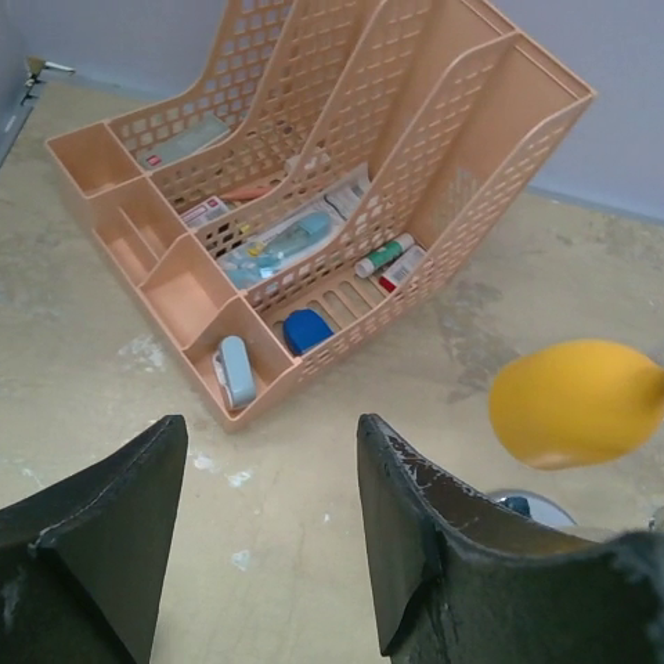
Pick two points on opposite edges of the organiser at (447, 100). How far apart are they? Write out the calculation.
Actual span ≈ 40.3 cm
Opposite edges: (132, 294), (514, 26)
Span in the image = √((514 - 132)² + (294 - 26)²) = 467 px
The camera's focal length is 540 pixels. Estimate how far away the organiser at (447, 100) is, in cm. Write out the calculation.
Depth = focal length · actual span / span in the image = 540 · 40.3 / 467 = 46.6 cm
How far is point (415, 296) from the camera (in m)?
0.577
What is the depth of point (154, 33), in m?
0.653
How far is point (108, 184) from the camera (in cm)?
57.2
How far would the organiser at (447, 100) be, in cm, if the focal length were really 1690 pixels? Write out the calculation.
Depth = focal length · actual span / span in the image = 1690 · 40.3 / 467 = 145.8 cm
